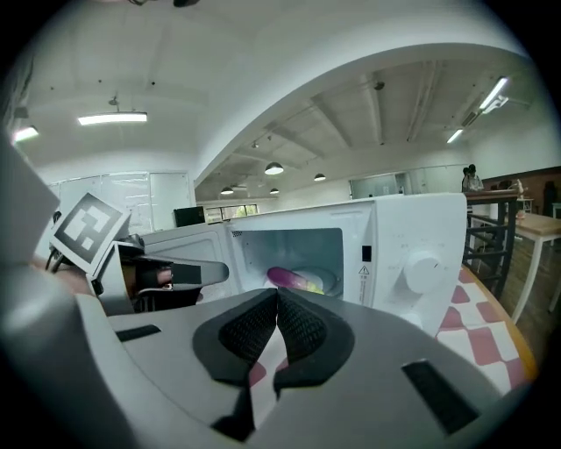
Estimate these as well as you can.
Locate the purple eggplant and estimate the distance from the camera (millimetres).
=> <289, 278>, 306 millimeters
Which one is more in the foreground, point <357, 295> or point <316, 268>?
=> Point <357, 295>.
